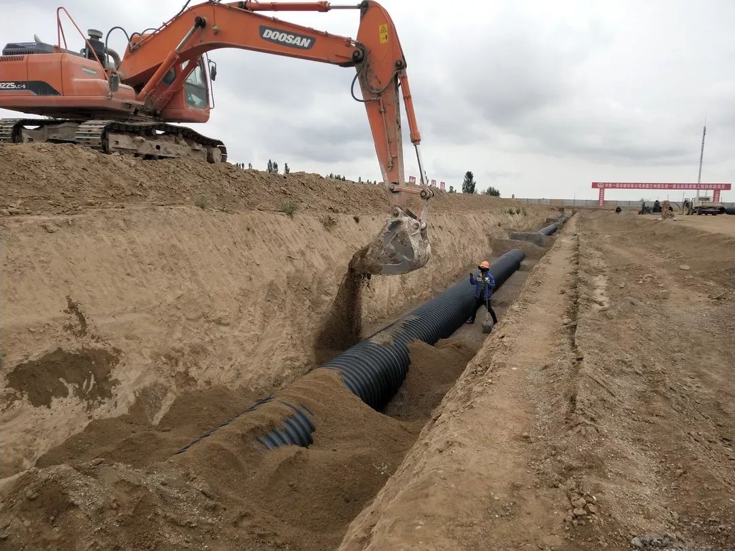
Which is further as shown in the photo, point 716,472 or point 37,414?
point 37,414

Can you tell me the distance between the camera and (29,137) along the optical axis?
992cm

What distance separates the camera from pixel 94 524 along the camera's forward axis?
11.2ft

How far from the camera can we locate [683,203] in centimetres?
4272

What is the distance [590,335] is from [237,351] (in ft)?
18.7

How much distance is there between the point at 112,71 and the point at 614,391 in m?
11.5

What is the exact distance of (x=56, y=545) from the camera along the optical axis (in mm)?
3260

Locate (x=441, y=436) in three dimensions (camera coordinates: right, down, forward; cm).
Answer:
(67, 147, 411)

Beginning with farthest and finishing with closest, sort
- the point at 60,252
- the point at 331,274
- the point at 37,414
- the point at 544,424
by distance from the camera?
the point at 331,274 > the point at 60,252 > the point at 37,414 > the point at 544,424

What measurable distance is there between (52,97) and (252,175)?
4.31 meters

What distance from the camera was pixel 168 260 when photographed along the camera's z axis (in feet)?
24.8

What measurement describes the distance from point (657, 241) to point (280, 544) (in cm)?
2117

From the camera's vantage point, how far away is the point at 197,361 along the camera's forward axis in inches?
286

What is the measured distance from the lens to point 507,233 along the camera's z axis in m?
30.4

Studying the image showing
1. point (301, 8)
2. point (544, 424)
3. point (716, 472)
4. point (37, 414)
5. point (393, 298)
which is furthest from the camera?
point (393, 298)

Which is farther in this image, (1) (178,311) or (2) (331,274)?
(2) (331,274)

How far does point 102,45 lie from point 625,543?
1289 centimetres

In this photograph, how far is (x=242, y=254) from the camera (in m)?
8.96

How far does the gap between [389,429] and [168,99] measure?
29.6ft

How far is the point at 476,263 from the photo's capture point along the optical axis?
22.0m

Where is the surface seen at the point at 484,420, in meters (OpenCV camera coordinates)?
(1.09, 1.35, 4.23)

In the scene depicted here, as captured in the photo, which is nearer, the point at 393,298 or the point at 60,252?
the point at 60,252

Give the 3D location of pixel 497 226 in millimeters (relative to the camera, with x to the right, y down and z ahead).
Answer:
(8765, -3318, 30344)
